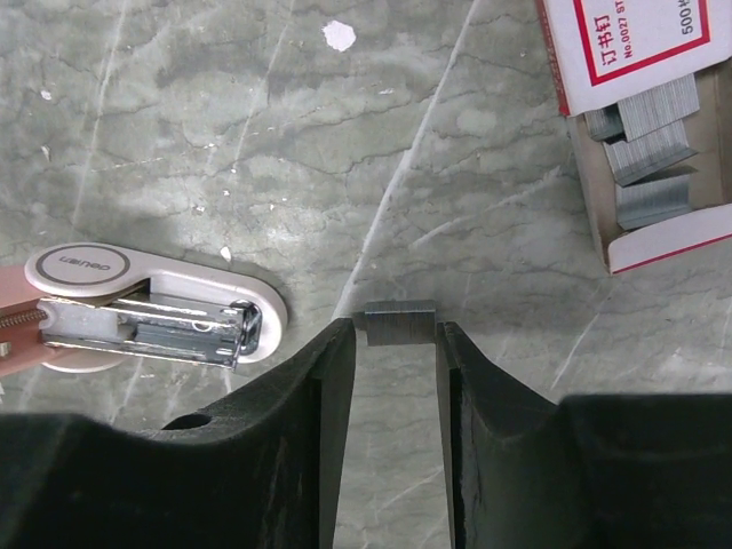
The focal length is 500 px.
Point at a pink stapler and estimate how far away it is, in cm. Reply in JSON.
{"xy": [103, 302], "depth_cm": 12.7}
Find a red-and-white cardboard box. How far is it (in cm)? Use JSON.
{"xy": [625, 45], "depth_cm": 10.9}
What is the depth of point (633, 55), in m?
0.110
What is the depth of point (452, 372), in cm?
9.9
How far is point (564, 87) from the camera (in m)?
0.115
